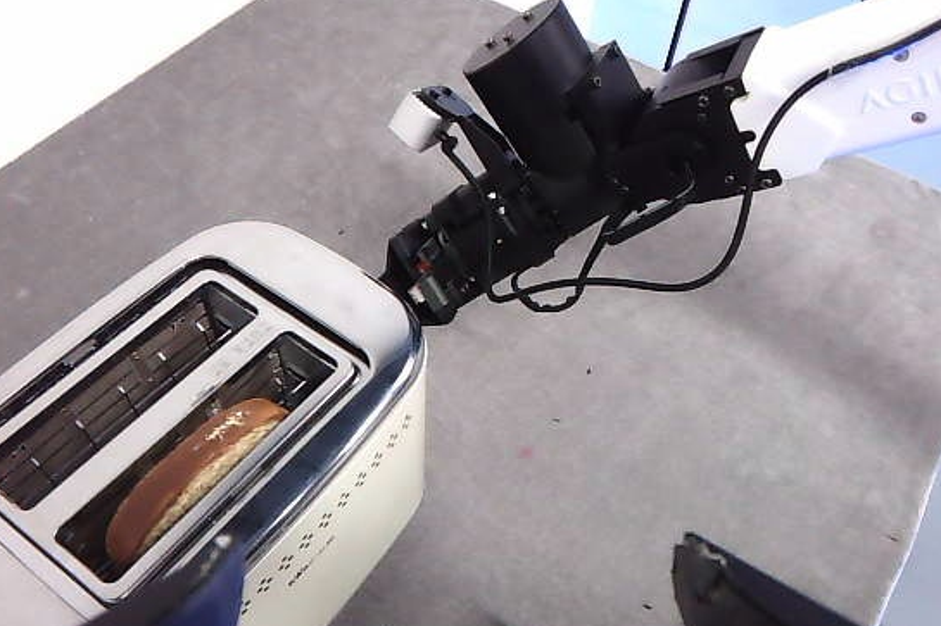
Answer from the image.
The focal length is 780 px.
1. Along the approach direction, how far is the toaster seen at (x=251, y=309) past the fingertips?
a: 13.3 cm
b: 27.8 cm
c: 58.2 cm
b
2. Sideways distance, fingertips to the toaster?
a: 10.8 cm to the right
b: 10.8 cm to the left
b
